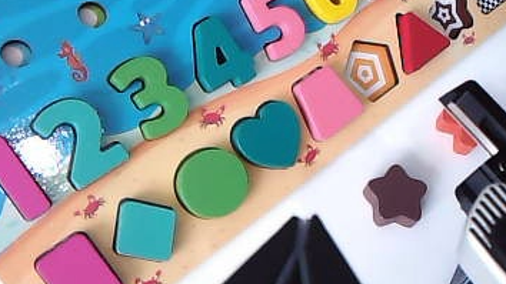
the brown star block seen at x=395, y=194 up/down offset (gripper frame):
0.109 m down
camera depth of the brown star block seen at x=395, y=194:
0.349 m
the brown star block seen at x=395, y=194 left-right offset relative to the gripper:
0.029 m right
